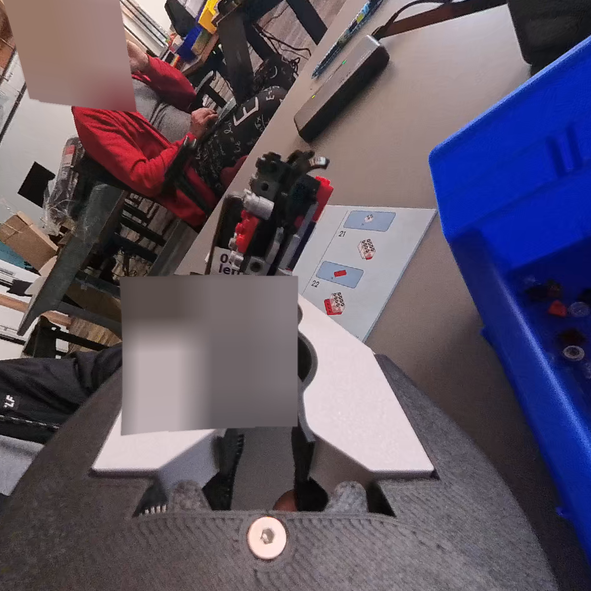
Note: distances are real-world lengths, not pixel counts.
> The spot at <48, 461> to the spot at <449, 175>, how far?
189 millimeters.
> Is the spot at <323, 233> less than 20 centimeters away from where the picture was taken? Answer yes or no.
No.
